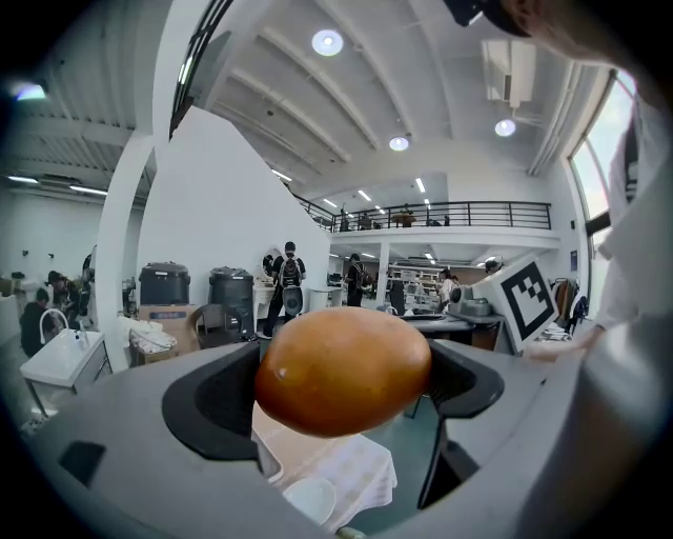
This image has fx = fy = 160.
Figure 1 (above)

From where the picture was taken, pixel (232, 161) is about 7 feet away.
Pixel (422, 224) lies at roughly 17 feet from the camera.
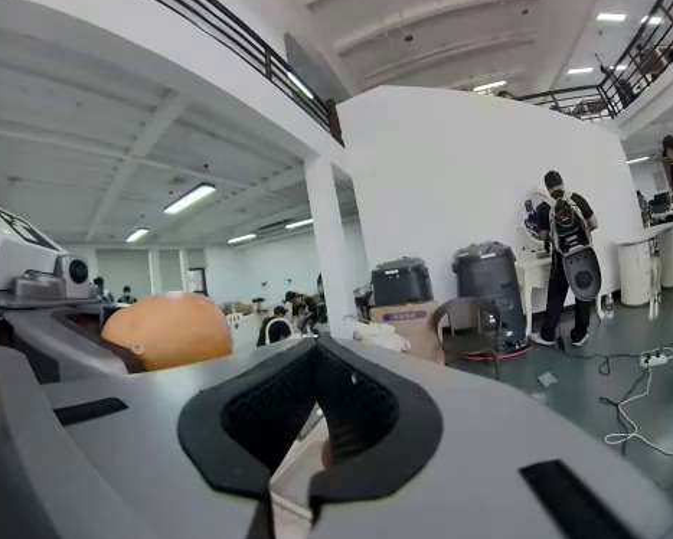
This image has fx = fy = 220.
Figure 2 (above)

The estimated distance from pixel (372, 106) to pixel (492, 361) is 11 feet.
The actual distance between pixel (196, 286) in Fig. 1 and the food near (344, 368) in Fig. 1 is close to 9 feet.
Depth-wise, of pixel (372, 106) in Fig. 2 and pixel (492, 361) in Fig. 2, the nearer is pixel (492, 361) in Fig. 2.
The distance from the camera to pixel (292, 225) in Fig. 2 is 15 feet.
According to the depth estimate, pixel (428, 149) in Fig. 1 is 14 feet from the camera.
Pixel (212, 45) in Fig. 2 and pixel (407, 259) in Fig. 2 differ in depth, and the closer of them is pixel (212, 45) in Fig. 2.
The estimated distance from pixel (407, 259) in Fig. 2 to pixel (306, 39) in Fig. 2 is 13 feet.
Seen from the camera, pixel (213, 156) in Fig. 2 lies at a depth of 6 feet.
